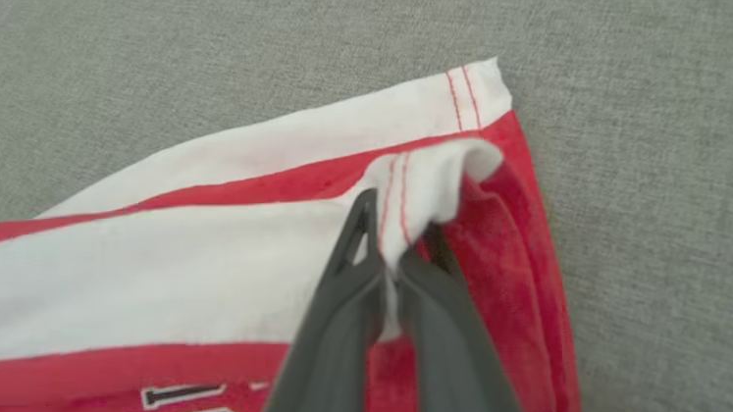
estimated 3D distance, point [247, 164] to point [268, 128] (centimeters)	1.5
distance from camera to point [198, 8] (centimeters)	22.6
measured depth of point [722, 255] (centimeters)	11.6
